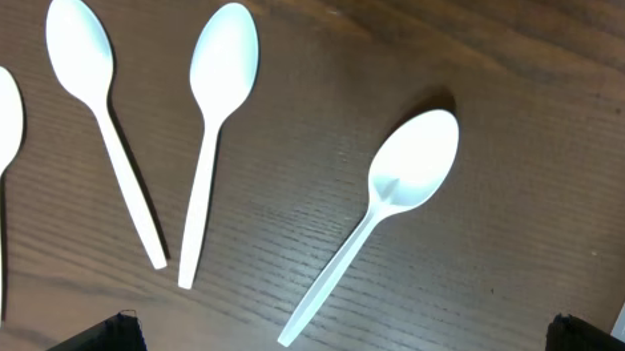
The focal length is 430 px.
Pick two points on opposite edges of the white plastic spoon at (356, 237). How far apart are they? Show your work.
Actual size ~ 16.8 cm
Endpoints: (279, 341), (450, 113)
Size in the image = sqrt((450 - 279)**2 + (341 - 113)**2) = 285 px
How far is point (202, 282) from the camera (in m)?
0.265
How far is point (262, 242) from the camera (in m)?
0.257
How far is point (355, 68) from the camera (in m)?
0.235
